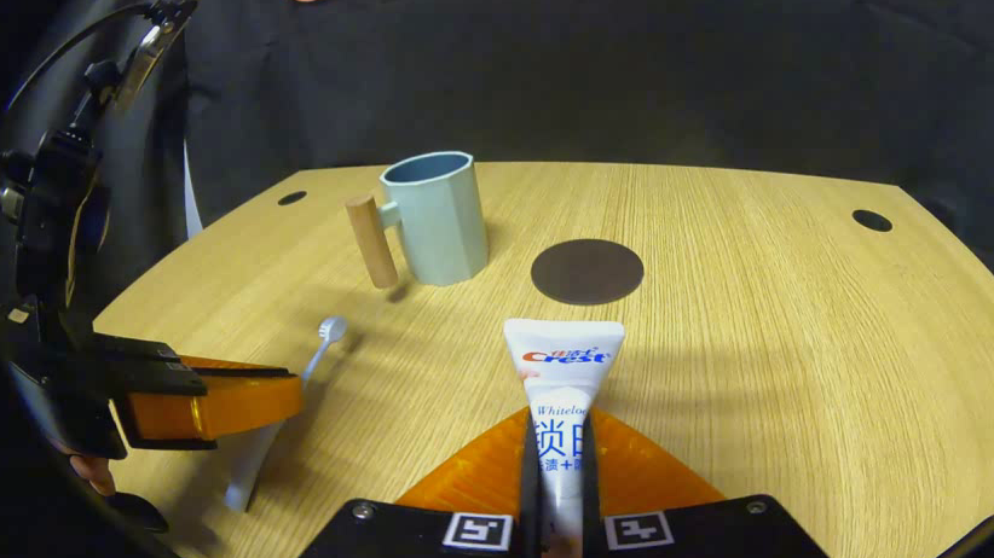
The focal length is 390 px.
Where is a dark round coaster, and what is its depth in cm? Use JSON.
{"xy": [587, 272], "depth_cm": 29.2}
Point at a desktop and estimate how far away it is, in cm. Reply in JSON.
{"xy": [804, 382], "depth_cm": 18.1}
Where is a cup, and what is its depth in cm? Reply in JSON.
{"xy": [435, 218], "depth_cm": 25.7}
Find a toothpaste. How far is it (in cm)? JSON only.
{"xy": [564, 376], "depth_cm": 14.6}
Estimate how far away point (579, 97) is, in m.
0.452
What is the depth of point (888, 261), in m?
0.266
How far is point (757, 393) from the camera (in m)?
0.183
